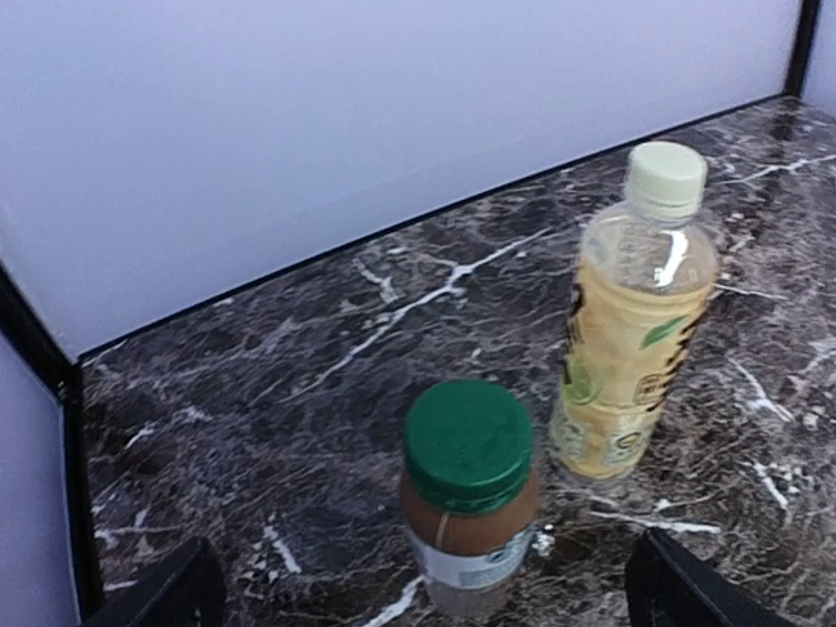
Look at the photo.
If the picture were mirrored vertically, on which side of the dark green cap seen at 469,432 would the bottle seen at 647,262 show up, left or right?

right

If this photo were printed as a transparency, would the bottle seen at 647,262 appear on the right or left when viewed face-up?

right

